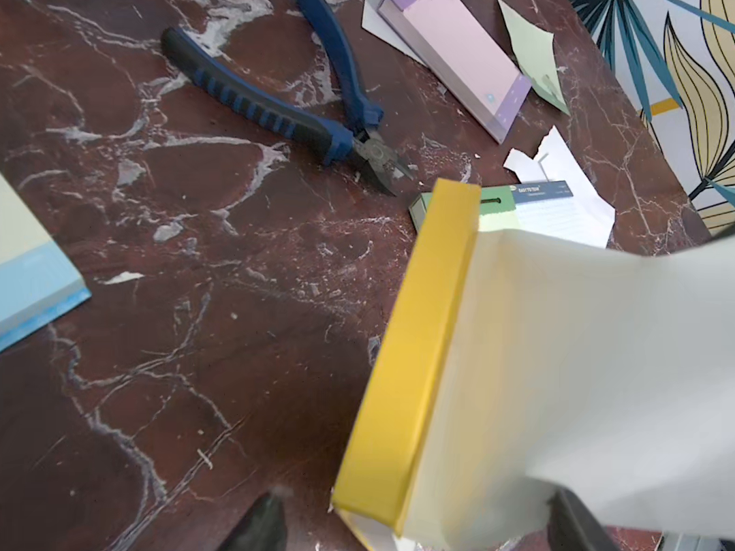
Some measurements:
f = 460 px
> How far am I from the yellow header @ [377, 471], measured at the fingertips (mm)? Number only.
11
